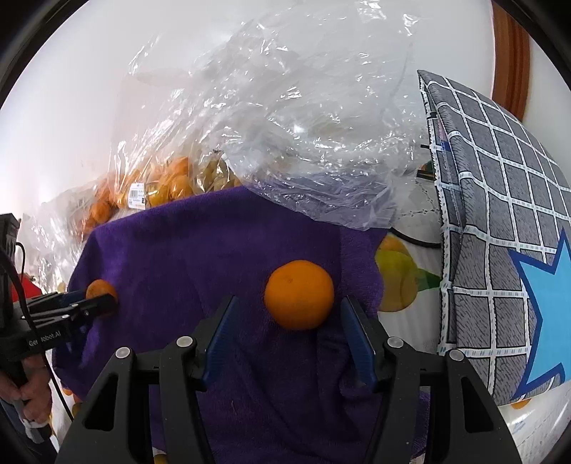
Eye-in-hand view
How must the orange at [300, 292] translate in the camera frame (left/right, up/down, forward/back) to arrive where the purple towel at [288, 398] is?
left by 0.3 inches, then down by 2.6 inches, then back by 0.4 inches
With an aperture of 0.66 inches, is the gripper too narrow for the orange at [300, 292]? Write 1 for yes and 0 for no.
1
